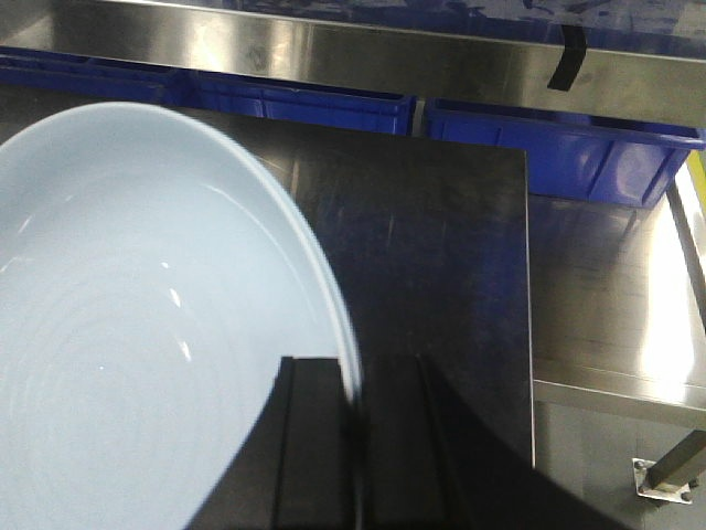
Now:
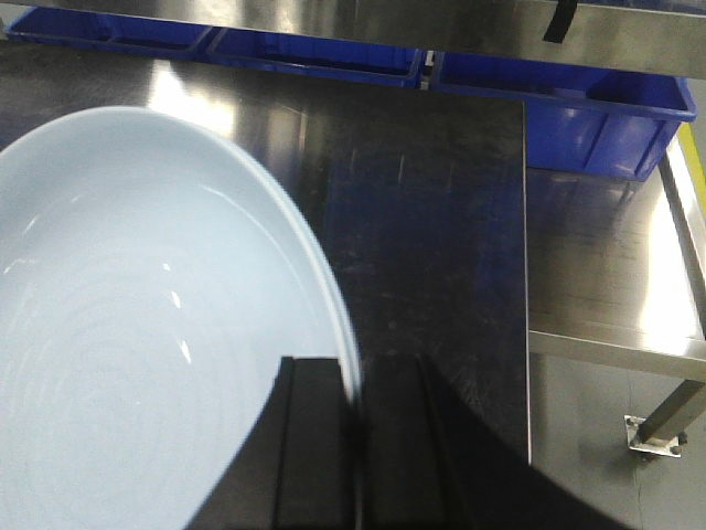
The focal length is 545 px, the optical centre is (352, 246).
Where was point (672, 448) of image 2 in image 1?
[683, 495]
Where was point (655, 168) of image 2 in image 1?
[663, 195]
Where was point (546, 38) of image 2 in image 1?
[551, 85]
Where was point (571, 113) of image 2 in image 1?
[574, 139]
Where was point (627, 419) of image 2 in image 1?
[635, 462]
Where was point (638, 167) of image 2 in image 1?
[645, 195]
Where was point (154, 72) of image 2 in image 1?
hidden
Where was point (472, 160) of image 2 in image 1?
[469, 223]
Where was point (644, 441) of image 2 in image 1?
[654, 486]
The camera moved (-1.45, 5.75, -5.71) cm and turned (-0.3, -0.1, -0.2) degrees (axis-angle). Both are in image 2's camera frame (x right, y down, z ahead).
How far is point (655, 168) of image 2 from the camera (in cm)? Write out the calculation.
Same point in image 1: (663, 195)
Lens distortion: small
Corrected for the turn = (663, 195) rotated by (0.3, 0.1, 0.2) degrees = (665, 193)
Disparity in y = 193 - 168 = 25 px
Pixels from centre = 193 - 246 = -53 px
Depth = (focal length * move down - pixels from centre * move ahead) / disparity = (545 * 5.75 - (-53) * (-5.71)) / 25 = (3133.75 - 302.63) / 25 = 2831.12 / 25 = 113.2 cm
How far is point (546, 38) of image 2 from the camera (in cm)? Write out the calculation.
Same point in image 1: (551, 85)
Lens distortion: small
Corrected for the turn = (551, 85) rotated by (0.3, 0.1, 0.2) degrees = (553, 82)
Disparity in y = 82 - 38 = 44 px
Pixels from centre = 82 - 246 = -164 px
Depth = (focal length * move down - pixels from centre * move ahead) / disparity = (545 * 5.75 - (-164) * (-5.71)) / 44 = (3133.75 - 936.44) / 44 = 2197.31 / 44 = 49.9 cm
